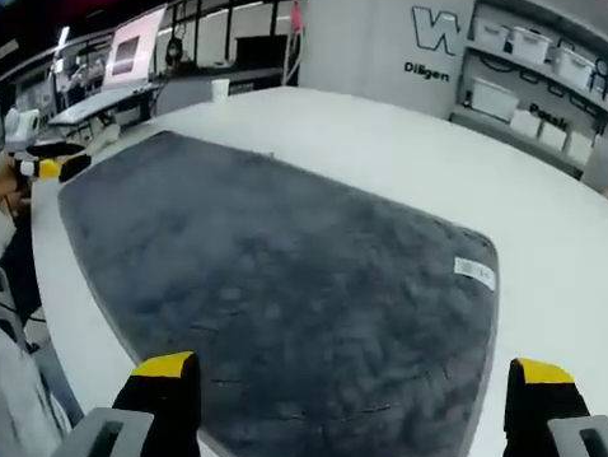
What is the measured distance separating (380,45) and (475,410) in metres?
2.943

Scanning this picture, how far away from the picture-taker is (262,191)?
358 millimetres

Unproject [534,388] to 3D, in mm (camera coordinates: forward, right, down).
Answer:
(54, 78, 56)

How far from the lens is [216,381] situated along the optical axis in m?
0.159

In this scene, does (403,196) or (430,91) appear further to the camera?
(430,91)

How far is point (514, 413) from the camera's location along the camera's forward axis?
0.177 feet

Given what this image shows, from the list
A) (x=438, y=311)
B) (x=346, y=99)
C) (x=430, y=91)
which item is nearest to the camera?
(x=438, y=311)

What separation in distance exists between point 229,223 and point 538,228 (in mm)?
476

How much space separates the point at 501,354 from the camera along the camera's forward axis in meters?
0.165

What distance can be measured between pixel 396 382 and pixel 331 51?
3.056 metres

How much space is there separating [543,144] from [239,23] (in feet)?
14.953

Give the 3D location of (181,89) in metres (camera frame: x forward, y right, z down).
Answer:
(2.180, -1.241, -1.334)

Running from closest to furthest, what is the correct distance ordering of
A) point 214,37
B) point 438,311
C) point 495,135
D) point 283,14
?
point 438,311
point 495,135
point 283,14
point 214,37

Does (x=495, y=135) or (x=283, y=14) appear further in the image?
(x=283, y=14)

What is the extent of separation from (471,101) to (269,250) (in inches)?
90.13

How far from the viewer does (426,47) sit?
1.975 m

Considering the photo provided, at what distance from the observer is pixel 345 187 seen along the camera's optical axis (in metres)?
0.372

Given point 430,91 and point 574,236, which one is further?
point 430,91

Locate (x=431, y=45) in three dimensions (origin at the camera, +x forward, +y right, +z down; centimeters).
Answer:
(193.4, 114.1, -179.9)

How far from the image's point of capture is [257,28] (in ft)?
10.989

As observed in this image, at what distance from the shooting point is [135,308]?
20.1 cm

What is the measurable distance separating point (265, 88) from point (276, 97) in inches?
76.80

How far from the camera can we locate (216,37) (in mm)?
3826
